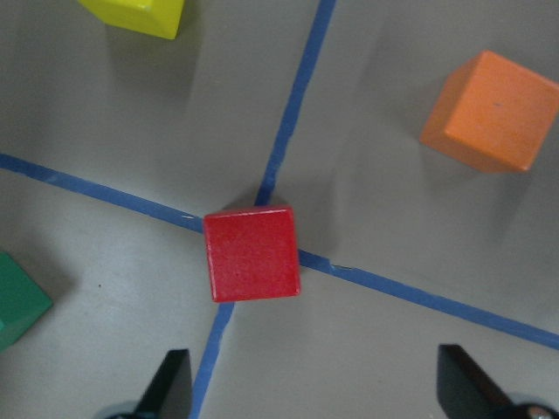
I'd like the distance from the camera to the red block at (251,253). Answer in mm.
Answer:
I'd say 225 millimeters.
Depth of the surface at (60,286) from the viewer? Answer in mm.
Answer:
The camera is 274 millimeters from the surface at (60,286).
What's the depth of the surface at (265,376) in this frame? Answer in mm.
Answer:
It's 275 millimeters away.
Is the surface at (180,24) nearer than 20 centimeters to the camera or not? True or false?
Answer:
false
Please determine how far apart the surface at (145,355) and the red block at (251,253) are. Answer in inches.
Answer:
Roughly 4.7 inches in a straight line.
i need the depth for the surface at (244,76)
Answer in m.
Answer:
The camera is 0.261 meters from the surface at (244,76).
